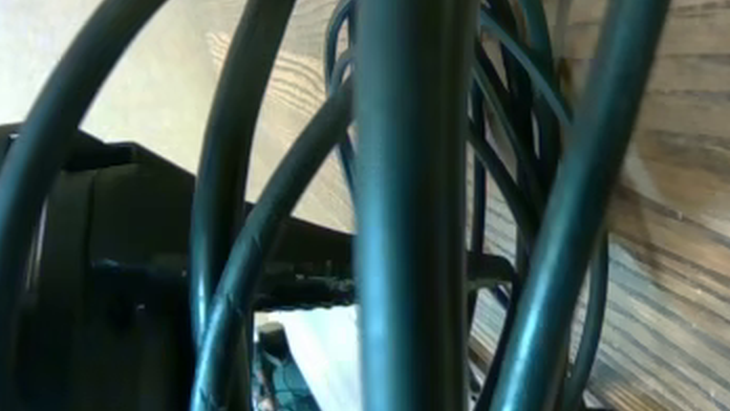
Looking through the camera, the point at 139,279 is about 0.132 m away.
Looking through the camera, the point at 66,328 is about 0.124 m away.
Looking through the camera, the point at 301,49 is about 0.361 m away.
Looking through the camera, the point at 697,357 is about 0.123 m away.
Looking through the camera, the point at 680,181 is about 0.115 m away.
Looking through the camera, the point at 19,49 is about 0.776 m away.
